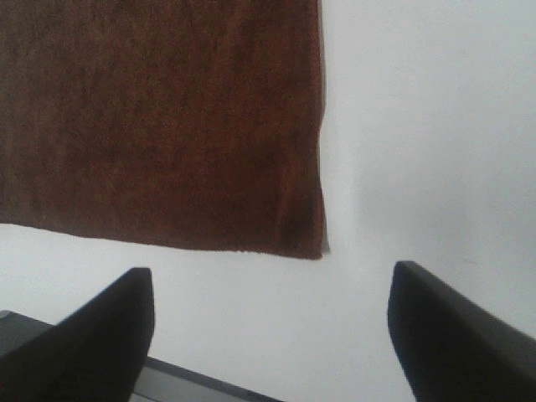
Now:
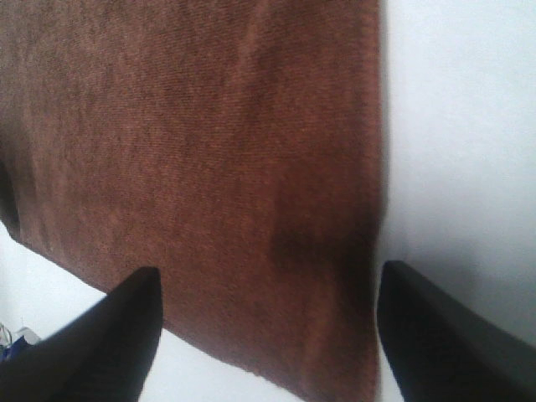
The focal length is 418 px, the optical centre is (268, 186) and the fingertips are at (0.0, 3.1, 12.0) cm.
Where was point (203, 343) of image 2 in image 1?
[198, 245]
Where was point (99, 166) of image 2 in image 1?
[101, 129]
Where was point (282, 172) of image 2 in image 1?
[259, 101]
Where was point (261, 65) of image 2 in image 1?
[244, 33]
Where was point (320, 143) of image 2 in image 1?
[283, 77]
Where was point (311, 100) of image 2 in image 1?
[277, 52]
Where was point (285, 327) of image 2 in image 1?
[262, 207]
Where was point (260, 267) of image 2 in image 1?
[244, 170]
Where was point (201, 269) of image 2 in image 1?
[196, 188]
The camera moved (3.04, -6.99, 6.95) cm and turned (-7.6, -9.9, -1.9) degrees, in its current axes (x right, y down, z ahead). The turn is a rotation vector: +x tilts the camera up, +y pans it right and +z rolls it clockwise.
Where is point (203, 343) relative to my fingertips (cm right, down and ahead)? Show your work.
Same point in image 1: (198, 245)
Lens distortion: small
With the camera's turn undone = (198, 245) rotated by (7.6, 9.9, 1.9) degrees = (270, 188)
Shift in y = 188 - 343 = -155 px
Pixels from centre = 188 - 186 = 2 px
Depth = (focal length * move down - pixels from centre * move ahead) / shift = (418 * (-6.99) - 2 * 6.95) / (-155) = (-2921.82 - 13.9) / (-155) = -2935.72 / (-155) = 18.9 cm
Right of the camera = (x - centre x) * depth / focal length = (203 - 268) * 18.9 / 418 = -2.9 cm
Down from the camera = (y - centre y) * depth / focal length = (343 - 186) * 18.9 / 418 = 7.1 cm
From the fingertips = (right, down, depth) - fingertips = (-2.9, 7.1, 18.9) - (0.0, 3.1, 12.0) = (-2.9, 4.0, 6.9) cm
Between the fingers? no
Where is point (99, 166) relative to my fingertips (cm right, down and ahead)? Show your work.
Same point in image 1: (101, 129)
Lens distortion: small
With the camera's turn undone = (101, 129) rotated by (7.6, 9.9, 1.9) degrees = (180, 71)
Shift in y = 71 - 166 = -95 px
Pixels from centre = 71 - 186 = -115 px
Depth = (focal length * move down - pixels from centre * move ahead) / shift = (418 * (-6.99) - (-115) * 6.95) / (-95) = (-2921.82 - (-799.25)) / (-95) = -2122.57 / (-95) = 22.3 cm
Right of the camera = (x - centre x) * depth / focal length = (99 - 268) * 22.3 / 418 = -9.0 cm
Down from the camera = (y - centre y) * depth / focal length = (166 - 186) * 22.3 / 418 = -1.1 cm
From the fingertips = (right, down, depth) - fingertips = (-9.0, -1.1, 22.3) - (0.0, 3.1, 12.0) = (-9.0, -4.2, 10.3) cm
Between the fingers? no
